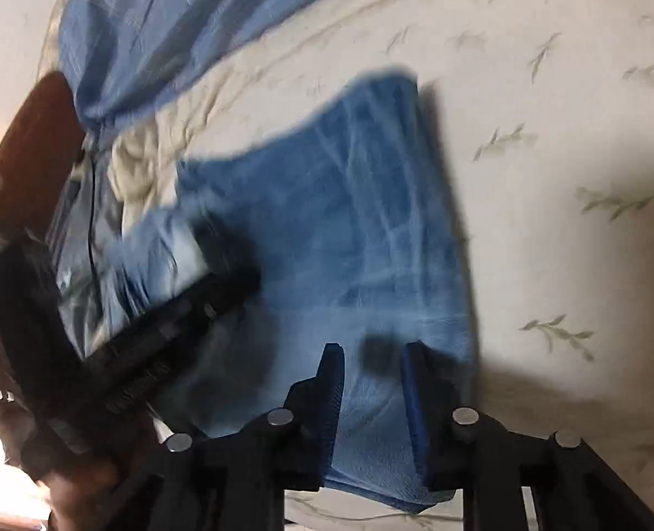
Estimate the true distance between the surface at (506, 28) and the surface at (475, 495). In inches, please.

roughly 7.4 in

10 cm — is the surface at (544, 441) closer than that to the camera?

yep

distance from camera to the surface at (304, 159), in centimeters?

The surface at (304, 159) sits about 15.4 cm away.

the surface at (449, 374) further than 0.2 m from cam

nope

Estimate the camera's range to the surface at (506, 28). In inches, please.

It's roughly 4.7 in from the lens.

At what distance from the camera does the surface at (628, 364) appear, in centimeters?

It's about 6.3 cm away.

